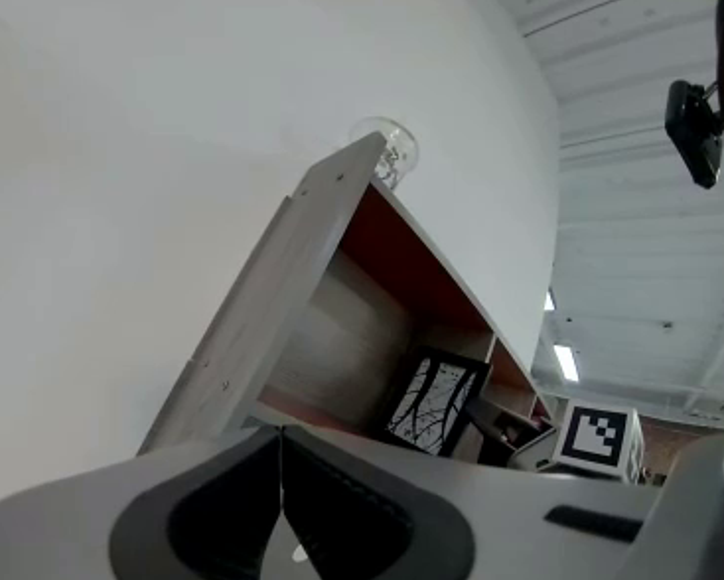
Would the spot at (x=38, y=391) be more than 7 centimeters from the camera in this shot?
yes
